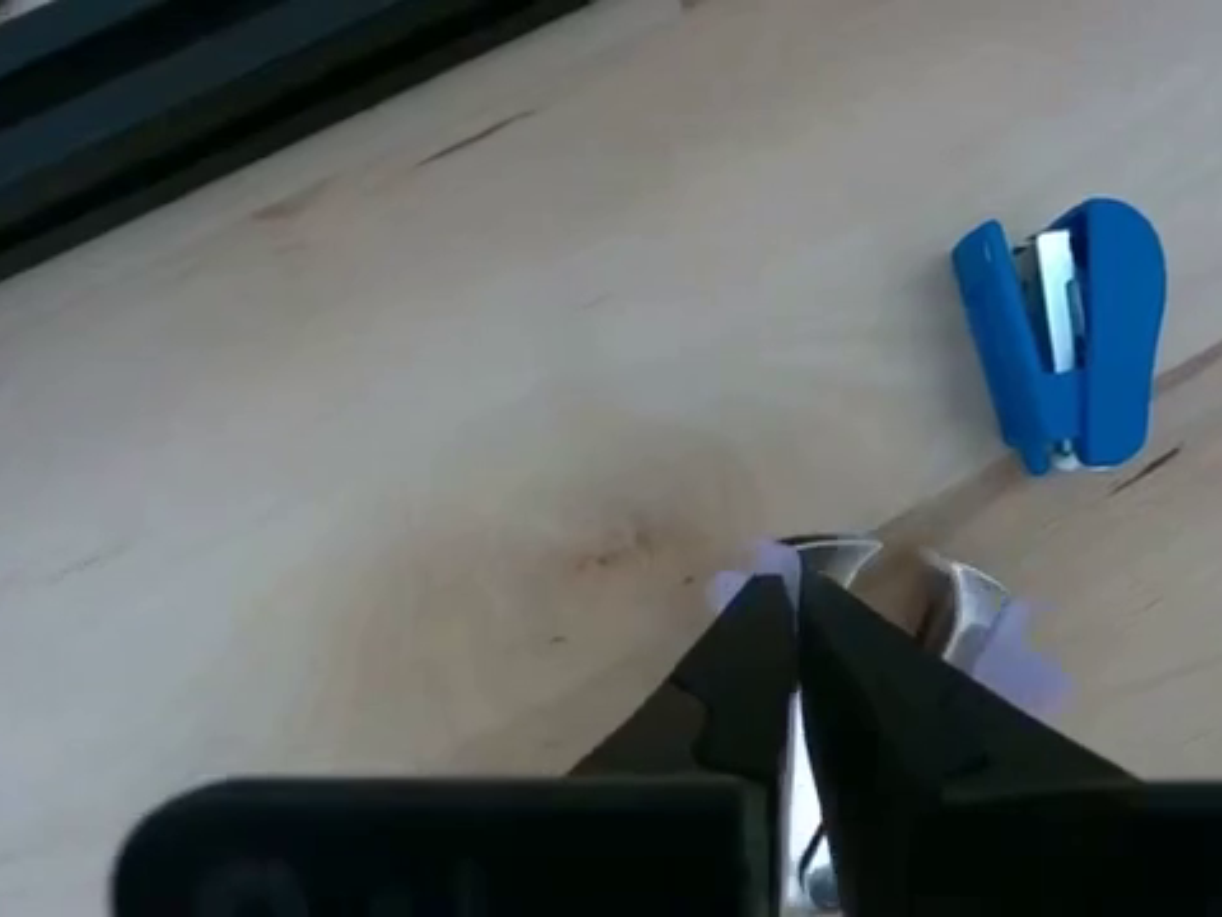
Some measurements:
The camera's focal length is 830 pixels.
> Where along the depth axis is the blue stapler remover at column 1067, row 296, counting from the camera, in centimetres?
About 11.9 centimetres from the camera.
